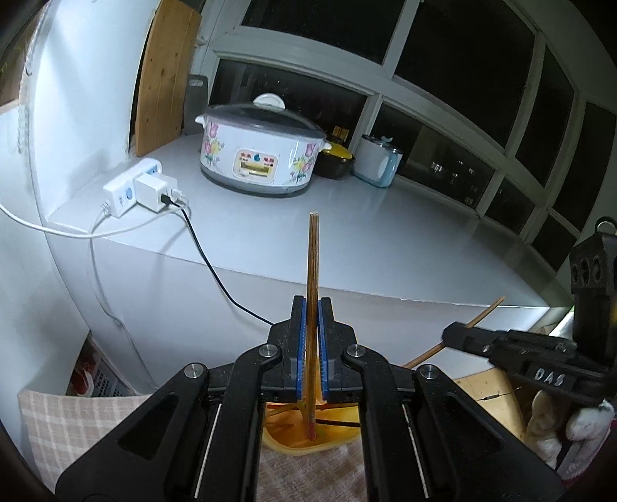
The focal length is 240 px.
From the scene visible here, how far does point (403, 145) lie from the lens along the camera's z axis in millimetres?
943

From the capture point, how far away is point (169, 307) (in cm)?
31.1

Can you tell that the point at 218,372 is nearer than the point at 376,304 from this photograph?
Yes

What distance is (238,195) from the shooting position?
434 mm

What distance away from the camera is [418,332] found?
1.300 ft

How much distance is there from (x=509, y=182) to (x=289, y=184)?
4.640 ft

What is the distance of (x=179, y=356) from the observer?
15.83 inches

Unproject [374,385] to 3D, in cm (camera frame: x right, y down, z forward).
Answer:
(1.9, 4.2, 6.1)

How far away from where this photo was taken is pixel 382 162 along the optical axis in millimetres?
735

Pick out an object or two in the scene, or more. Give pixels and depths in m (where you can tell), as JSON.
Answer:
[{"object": "kettle", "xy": [378, 166], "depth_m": 0.745}, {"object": "flowered slow cooker", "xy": [259, 156], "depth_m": 0.386}, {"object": "grey counter", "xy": [366, 247], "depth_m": 0.419}, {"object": "white counter", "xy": [347, 239], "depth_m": 0.421}, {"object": "yellow utensil holder", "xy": [309, 444]}, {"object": "power strip", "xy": [133, 189], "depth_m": 0.282}]

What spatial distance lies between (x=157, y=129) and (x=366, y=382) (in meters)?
0.707

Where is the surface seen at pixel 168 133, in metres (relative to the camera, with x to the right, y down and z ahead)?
(-0.425, -0.334, 0.567)

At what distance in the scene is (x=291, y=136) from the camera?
0.386 meters

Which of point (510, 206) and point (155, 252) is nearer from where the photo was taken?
point (155, 252)

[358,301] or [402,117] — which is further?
[402,117]

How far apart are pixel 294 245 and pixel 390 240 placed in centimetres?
22.5

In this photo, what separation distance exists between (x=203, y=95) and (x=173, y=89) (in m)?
0.242

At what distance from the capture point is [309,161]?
45.9cm
